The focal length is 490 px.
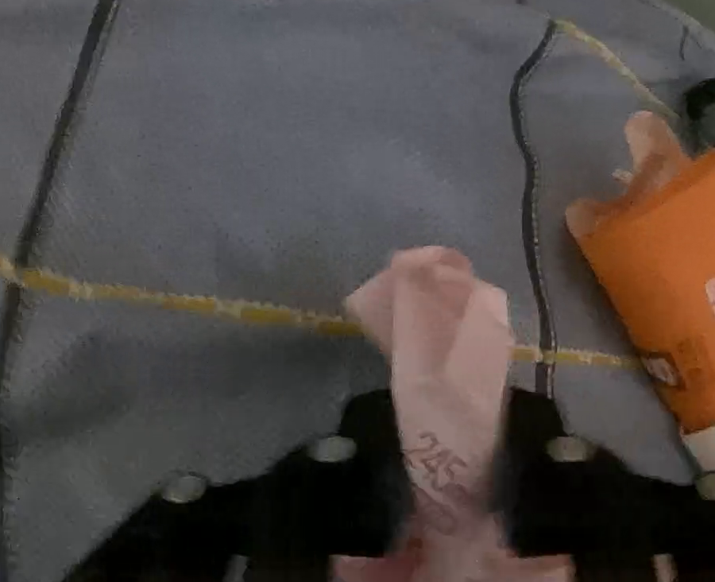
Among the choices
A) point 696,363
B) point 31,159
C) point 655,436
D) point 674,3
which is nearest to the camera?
point 31,159

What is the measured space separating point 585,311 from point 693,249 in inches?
1.88

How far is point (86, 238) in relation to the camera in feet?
0.366

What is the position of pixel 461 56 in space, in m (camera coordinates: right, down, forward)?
(0.038, -0.090, 0.168)

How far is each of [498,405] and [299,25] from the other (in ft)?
0.431

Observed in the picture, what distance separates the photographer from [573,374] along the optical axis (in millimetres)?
154

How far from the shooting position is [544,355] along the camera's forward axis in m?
0.151

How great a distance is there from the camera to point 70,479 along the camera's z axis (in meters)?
0.097

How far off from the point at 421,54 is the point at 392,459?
0.459 feet

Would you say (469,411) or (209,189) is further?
(209,189)

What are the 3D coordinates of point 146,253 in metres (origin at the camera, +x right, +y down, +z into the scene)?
(-0.054, -0.008, 0.117)

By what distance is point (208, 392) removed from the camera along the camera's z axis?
0.115m

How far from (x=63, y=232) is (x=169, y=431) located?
0.056 meters

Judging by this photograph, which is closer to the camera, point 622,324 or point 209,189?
point 209,189

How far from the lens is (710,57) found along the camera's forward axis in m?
0.274

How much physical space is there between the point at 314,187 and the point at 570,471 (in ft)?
0.329

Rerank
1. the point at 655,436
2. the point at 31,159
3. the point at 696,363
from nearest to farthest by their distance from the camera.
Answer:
the point at 31,159 < the point at 696,363 < the point at 655,436

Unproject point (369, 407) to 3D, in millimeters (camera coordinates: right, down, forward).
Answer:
(2, 24, 97)

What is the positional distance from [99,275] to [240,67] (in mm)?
74

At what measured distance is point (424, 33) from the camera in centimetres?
16.3

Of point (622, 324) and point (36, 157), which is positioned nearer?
point (36, 157)

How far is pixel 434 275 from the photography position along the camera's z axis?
9.5 centimetres

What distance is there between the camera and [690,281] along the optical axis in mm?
127
